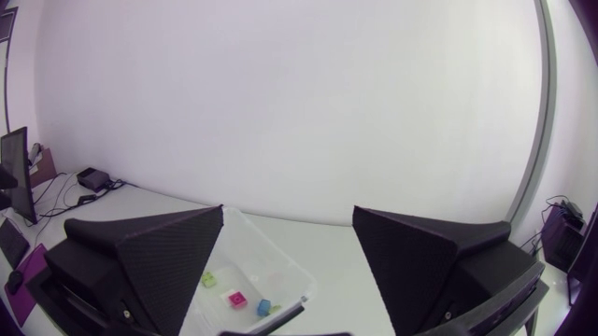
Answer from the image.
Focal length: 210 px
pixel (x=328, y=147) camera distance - 24.4 inches
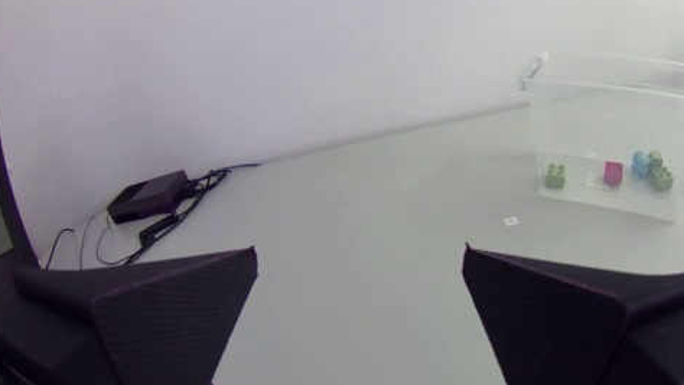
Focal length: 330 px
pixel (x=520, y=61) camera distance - 25.0 inches
